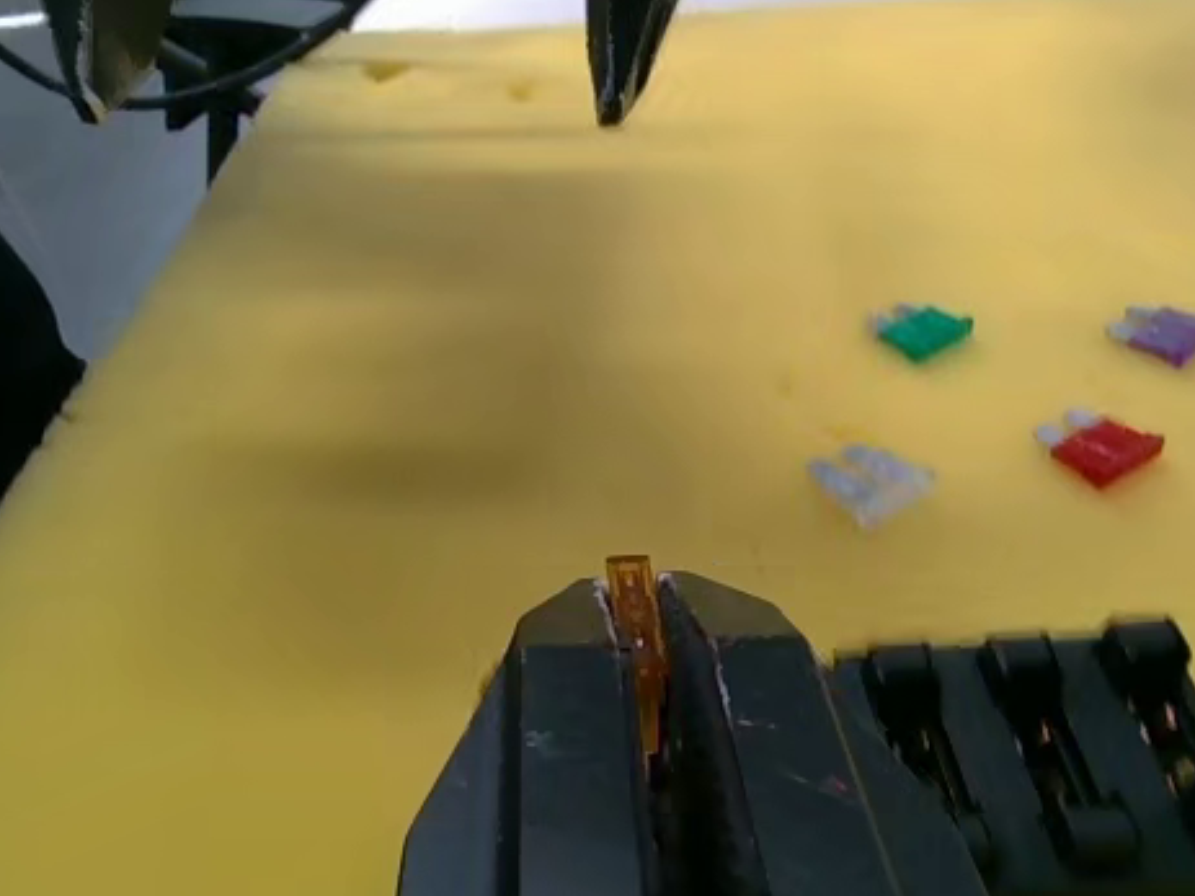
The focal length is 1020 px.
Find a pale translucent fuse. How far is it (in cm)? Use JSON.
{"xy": [868, 481], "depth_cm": 20.1}
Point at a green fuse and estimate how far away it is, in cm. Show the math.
Position in the image: (922, 334)
Opposite edges: (872, 329), (965, 338)
Apparent size = sqrt((965 - 872)^2 + (338 - 329)^2) = 93 px
True size: about 2.1 cm
Depth = focal length * true size / apparent size = 1020 * 2.1 / 93 = 23.0 cm
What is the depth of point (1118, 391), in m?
0.222
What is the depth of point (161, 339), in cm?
25.4
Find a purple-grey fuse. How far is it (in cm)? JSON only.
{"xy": [1165, 334], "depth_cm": 22.5}
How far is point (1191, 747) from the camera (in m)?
0.119
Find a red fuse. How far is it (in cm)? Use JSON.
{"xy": [1100, 450], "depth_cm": 19.6}
